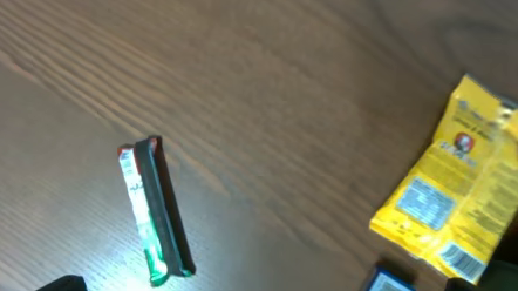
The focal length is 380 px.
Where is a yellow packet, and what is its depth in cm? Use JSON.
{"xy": [447, 214], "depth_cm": 33.7}
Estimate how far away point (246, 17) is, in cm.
38.1
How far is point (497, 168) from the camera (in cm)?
33.7
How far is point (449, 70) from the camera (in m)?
0.373
